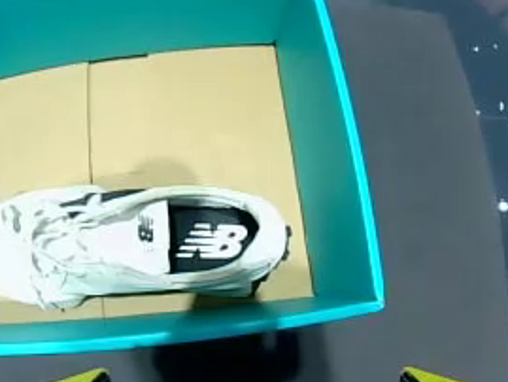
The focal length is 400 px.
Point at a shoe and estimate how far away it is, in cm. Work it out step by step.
Pixel: (51, 246)
Endpoints: (126, 191), (126, 292)
Span in the image = 292 − 191 = 101 px
Actual span ≈ 7.4 cm
Depth = focal length × actual span / span in the image = 400 × 7.4 / 101 = 29.3 cm
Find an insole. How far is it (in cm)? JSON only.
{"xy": [212, 237], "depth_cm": 33.9}
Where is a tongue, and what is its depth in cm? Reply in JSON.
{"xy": [136, 241], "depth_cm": 28.0}
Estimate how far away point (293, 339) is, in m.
0.396
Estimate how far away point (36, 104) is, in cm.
37.2
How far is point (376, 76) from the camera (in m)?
0.458
